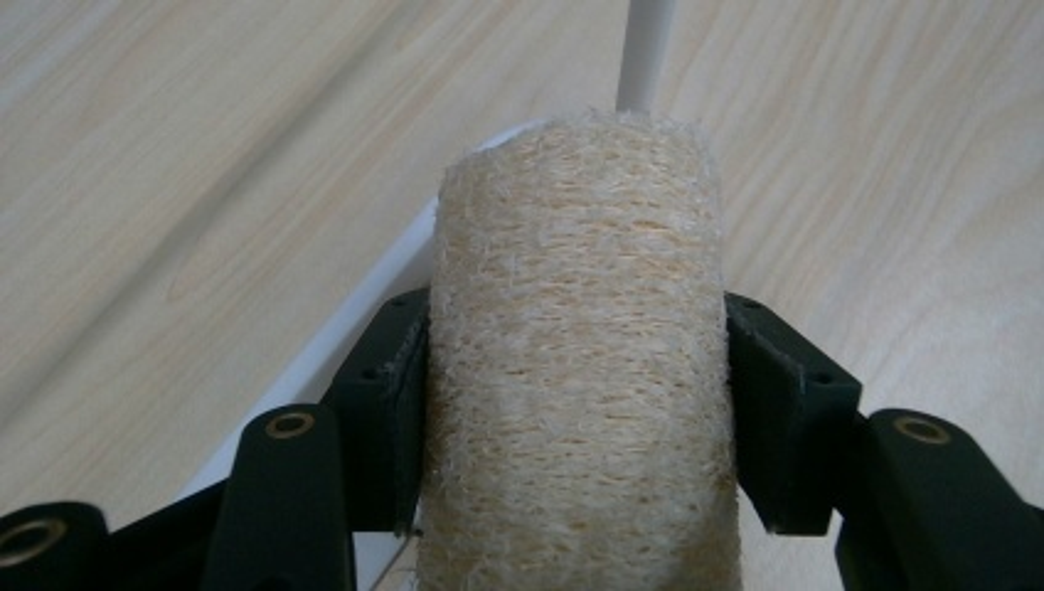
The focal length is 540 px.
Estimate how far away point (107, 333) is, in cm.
14.3
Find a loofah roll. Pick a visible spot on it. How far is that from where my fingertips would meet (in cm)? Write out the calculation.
Where the fingertips would meet: pixel (567, 331), depth ~ 11.4 cm
Loofah roll: pixel (582, 474), depth ~ 5.5 cm
Forward = object depth - fingertip depth = 5.5 - 11.4 = -5.9 cm
Right of the fingertips ~ -0.3 cm
Down from the fingertips ~ 1.1 cm
Total distance = sqrt(forward**2 + right**2 + down**2) = sqrt((-5.9)**2 + (-0.3)**2 + 1.1**2) = 6.0 cm
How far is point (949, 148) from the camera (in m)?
0.150
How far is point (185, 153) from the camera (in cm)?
16.1
